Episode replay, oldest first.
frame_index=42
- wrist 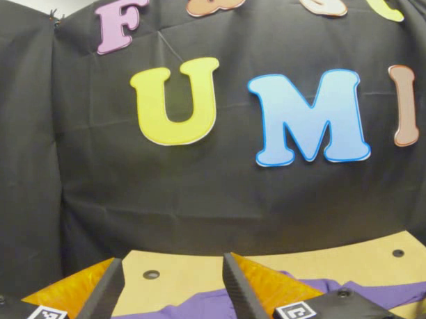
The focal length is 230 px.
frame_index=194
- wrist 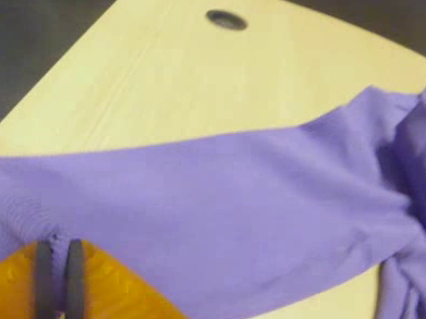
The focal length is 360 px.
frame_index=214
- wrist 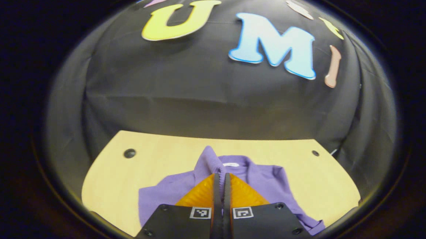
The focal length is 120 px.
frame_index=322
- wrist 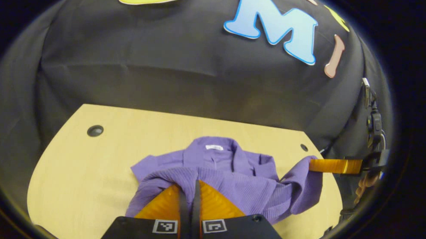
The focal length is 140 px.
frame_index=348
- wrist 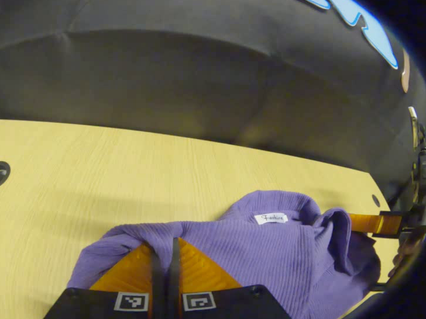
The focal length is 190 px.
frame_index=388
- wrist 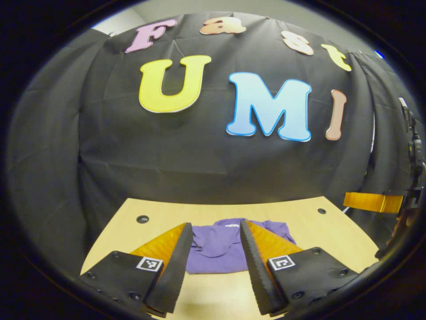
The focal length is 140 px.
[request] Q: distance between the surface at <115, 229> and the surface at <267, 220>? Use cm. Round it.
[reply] 69 centimeters
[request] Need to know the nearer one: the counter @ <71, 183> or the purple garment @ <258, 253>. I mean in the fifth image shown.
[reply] The purple garment
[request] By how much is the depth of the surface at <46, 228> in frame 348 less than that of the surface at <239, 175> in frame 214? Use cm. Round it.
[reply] 19 centimeters
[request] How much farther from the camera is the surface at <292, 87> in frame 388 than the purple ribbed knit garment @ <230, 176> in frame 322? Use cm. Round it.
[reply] 31 centimeters
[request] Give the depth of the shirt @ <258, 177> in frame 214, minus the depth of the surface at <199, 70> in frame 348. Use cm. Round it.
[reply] 5 centimeters
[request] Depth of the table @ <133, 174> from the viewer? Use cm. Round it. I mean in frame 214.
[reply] 29 centimeters
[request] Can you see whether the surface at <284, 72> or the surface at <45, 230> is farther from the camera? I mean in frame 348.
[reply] The surface at <284, 72>
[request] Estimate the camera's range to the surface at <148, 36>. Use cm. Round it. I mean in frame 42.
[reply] 82 centimeters
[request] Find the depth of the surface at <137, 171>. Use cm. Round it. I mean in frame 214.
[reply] 30 centimeters
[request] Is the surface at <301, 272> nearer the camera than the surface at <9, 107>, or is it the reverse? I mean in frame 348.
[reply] The surface at <301, 272>
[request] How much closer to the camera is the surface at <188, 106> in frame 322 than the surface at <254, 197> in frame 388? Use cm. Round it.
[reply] 16 centimeters
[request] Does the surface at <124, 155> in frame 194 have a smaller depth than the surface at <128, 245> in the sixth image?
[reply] Yes
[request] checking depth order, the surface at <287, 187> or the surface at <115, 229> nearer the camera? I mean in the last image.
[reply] The surface at <115, 229>
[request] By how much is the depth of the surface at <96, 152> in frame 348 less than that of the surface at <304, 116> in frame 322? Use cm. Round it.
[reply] 42 centimeters
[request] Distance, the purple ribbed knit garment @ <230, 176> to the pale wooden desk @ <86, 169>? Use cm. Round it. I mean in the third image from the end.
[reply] 36 centimeters
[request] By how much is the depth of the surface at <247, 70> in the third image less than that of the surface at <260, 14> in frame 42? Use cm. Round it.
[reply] 25 centimeters
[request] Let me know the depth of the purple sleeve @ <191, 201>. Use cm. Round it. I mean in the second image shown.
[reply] 24 centimeters
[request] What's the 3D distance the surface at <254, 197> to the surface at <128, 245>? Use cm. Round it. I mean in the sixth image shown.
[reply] 63 centimeters
